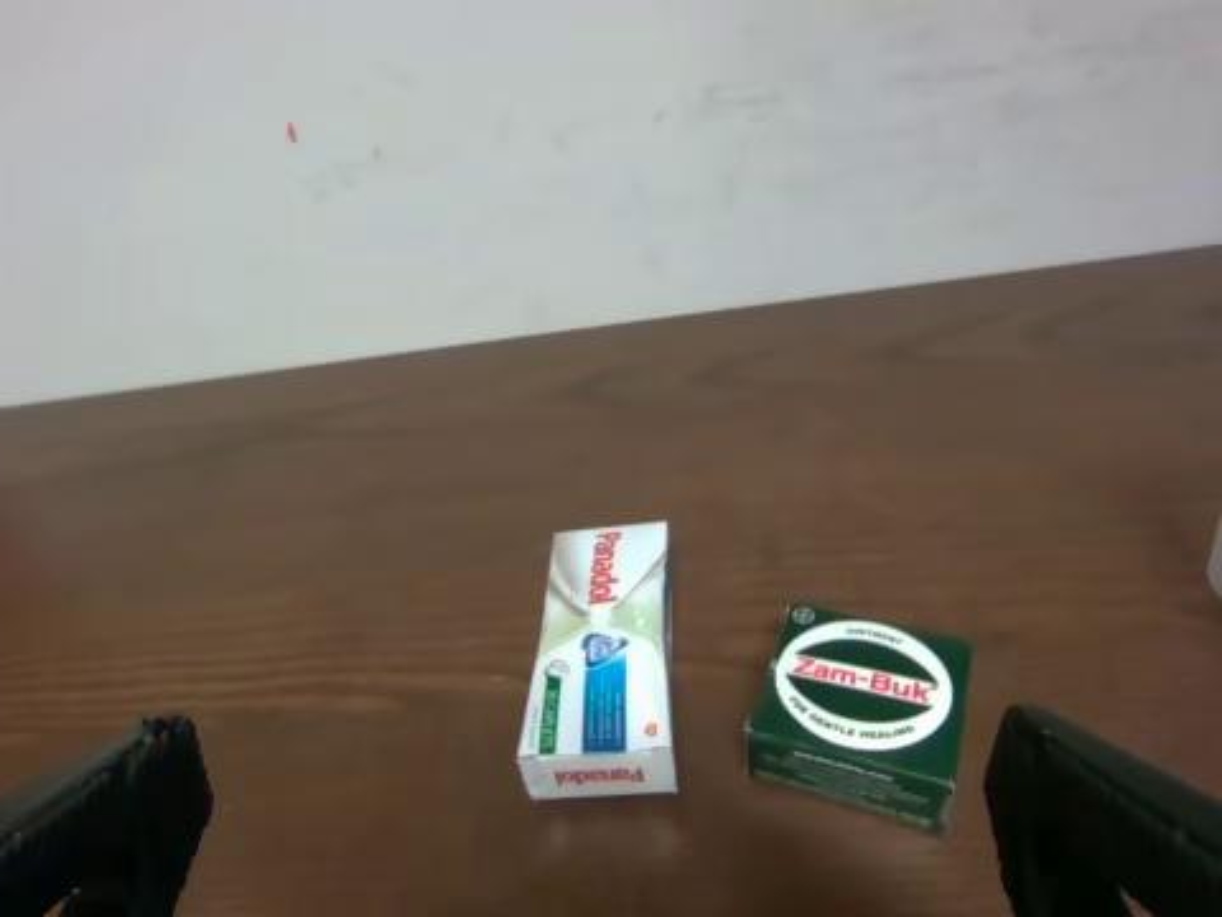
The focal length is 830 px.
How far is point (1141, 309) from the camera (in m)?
0.510
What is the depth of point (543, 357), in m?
0.580
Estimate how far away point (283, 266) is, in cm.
59.2
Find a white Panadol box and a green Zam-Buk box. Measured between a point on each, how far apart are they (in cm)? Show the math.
White Panadol box: pixel (596, 739), depth ≈ 26.7 cm
Green Zam-Buk box: pixel (861, 709), depth ≈ 26.3 cm
Offset across the image ≈ 8.5 cm
Depth offset = 26.7 - 26.3 = 0.4 cm
Total distance = √(offset across the image² + depth offset²) = √(8.5² + 0.4²) = 8.5 cm
